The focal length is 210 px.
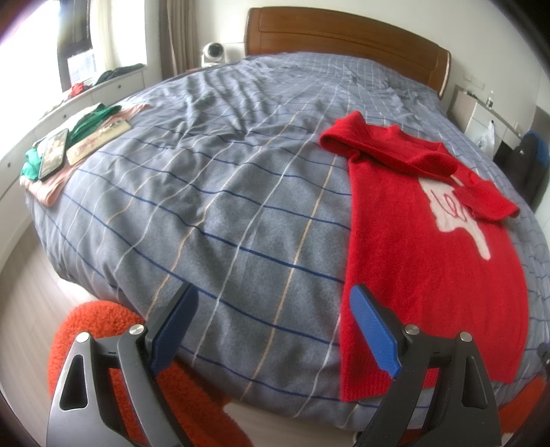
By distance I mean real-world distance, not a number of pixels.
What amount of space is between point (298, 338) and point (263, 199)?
12.0 cm

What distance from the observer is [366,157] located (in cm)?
24.4

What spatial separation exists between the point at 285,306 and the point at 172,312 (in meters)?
0.082

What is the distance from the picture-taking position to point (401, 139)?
1.044 ft

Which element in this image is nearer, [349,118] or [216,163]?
[216,163]

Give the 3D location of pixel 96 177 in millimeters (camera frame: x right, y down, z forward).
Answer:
(-230, -64, 198)

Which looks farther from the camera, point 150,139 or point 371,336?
point 150,139

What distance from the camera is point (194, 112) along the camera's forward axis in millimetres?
321

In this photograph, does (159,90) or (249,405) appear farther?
(159,90)

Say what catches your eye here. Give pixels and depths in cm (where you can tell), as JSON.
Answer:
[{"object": "grey checked duvet", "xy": [220, 192], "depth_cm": 19.0}, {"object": "phone", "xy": [53, 158]}]

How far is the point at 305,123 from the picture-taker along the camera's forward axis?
31.1 cm

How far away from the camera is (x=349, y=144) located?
0.235 meters

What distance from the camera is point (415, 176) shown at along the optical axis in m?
0.231

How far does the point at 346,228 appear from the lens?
17.2cm

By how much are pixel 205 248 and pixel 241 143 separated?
15.8 cm

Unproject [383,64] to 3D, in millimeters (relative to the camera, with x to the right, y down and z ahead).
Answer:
(790, -1168, 1024)

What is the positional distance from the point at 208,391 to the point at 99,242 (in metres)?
0.163

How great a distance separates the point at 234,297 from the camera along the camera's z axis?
0.141m
